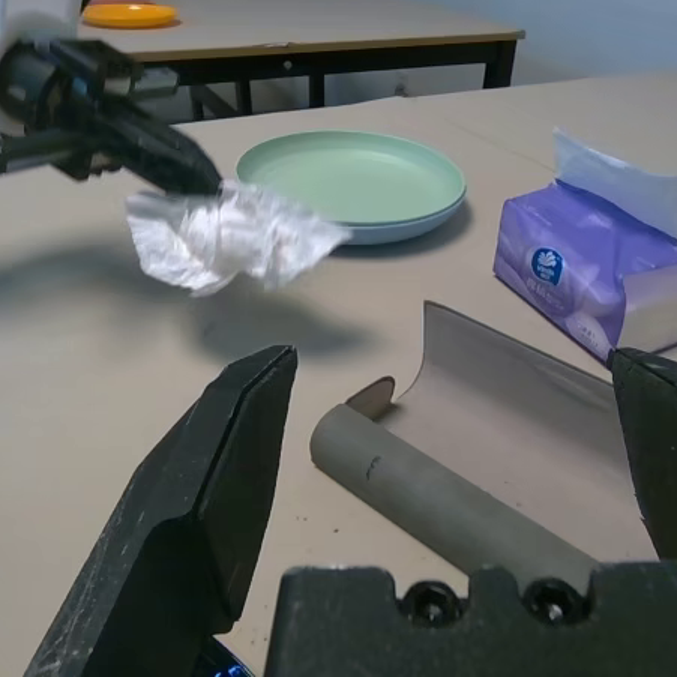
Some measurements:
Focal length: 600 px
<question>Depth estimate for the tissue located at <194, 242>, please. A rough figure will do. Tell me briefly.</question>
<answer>In this image, the depth of the tissue located at <194, 242> is roughly 0.29 m.</answer>
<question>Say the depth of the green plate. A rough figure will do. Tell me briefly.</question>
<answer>The distance from the camera to the green plate is 0.53 m.</answer>
